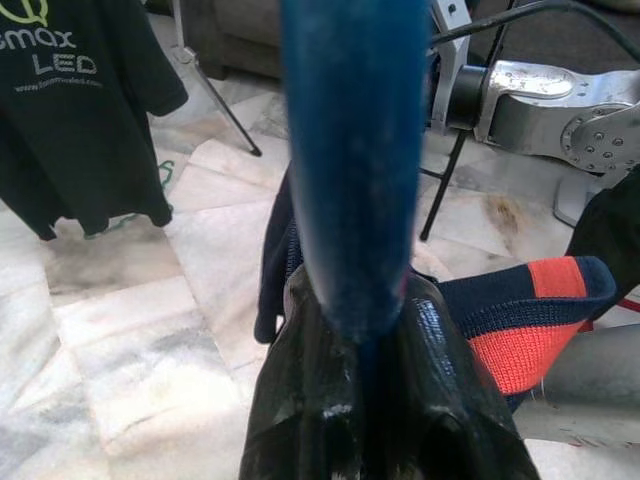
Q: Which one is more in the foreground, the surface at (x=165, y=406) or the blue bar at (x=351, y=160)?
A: The nearer one is the blue bar at (x=351, y=160).
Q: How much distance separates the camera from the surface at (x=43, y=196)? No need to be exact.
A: Around 36 inches.
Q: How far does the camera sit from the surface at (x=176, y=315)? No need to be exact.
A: Somewhere near 40 inches.
